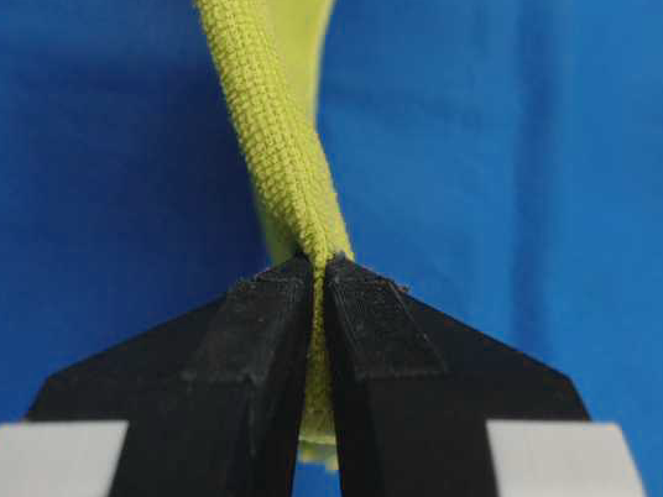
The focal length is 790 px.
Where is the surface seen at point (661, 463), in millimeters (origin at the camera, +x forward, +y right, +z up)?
(311, 129, -84)

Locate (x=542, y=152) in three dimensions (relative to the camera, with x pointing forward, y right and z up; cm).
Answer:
(33.0, 8.8, 4.0)

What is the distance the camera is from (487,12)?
0.34m

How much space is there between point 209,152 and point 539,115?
139 millimetres

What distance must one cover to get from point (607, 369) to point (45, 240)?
0.23 metres

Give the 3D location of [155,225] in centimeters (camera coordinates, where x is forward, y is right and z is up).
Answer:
(30.7, -6.9, 0.9)

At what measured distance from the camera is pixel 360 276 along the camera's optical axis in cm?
12.7

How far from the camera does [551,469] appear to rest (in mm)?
65

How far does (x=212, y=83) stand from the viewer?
31.7 cm

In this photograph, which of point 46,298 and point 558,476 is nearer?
point 558,476

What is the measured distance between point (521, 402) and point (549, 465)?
1.0cm

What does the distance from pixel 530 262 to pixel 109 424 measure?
0.885 feet

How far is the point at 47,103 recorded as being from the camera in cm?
31.0

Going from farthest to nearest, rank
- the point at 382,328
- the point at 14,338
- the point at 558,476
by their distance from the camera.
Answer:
1. the point at 14,338
2. the point at 382,328
3. the point at 558,476

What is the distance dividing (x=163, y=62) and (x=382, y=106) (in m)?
0.09

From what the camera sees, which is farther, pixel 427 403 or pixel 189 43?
pixel 189 43

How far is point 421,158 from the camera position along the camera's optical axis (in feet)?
1.05

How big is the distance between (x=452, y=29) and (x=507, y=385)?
0.28 meters

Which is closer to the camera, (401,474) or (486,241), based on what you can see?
(401,474)

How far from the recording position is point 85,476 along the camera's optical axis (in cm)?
6.3

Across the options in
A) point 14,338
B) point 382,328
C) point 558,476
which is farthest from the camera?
point 14,338

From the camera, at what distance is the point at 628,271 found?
327 mm

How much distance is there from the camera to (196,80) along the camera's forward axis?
1.040 feet
